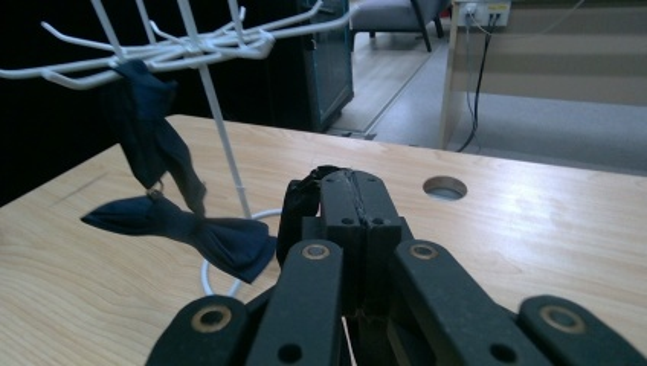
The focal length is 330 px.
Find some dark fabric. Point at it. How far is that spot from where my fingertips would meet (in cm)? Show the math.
Where the fingertips would meet: pixel (348, 208), depth ~ 11.2 cm
Dark fabric: pixel (234, 243), depth ~ 20.1 cm
Forward = object depth - fingertip depth = 20.1 - 11.2 = 8.9 cm
Right of the fingertips ~ -6.2 cm
Down from the fingertips ~ 2.8 cm
Distance = sqrt(forward**2 + right**2 + down**2) = sqrt(8.9**2 + (-6.2)**2 + 2.8**2) = 11.2 cm
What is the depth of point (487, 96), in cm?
211.4
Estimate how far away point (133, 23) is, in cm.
117.3
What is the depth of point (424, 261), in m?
0.070
